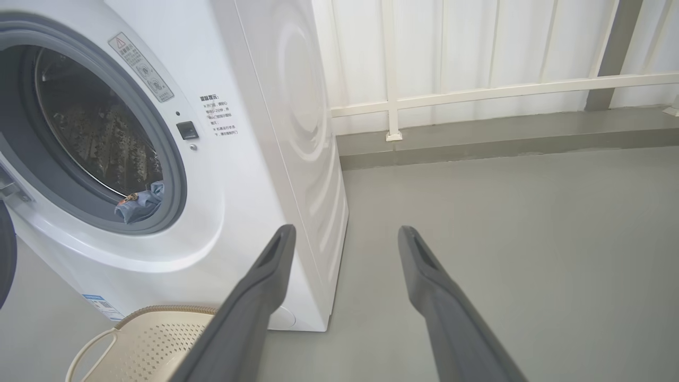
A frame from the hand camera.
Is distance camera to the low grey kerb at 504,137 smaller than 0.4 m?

no

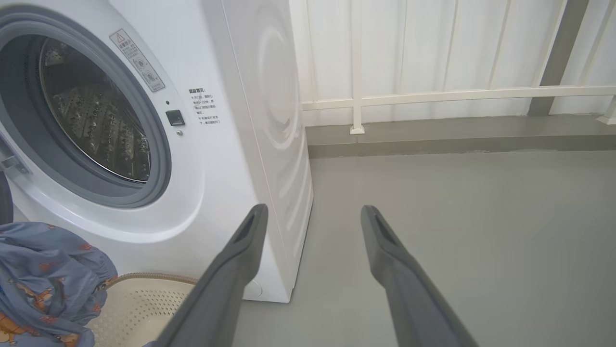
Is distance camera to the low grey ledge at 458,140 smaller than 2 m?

yes

